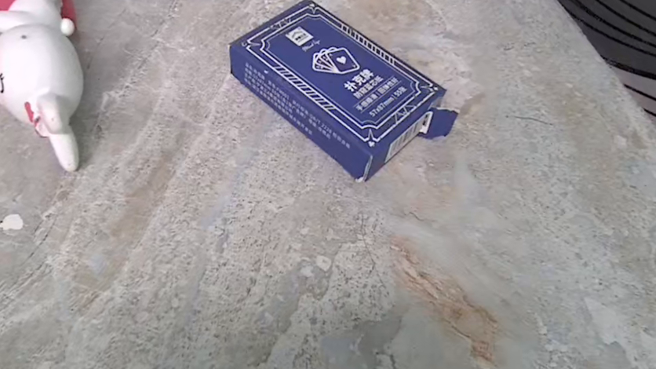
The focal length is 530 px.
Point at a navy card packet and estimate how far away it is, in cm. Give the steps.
Location: (337, 83)
Endpoints: (265, 22), (409, 141)
Size in the image = sqrt((409 - 265)^2 + (141 - 22)^2) = 187 px
Real size ≈ 9.4 cm
Distance = focal length * real size / size in the image = 530 * 9.4 / 187 = 26.6 cm
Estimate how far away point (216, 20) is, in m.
0.309
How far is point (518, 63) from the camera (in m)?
0.316
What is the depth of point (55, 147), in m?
0.223
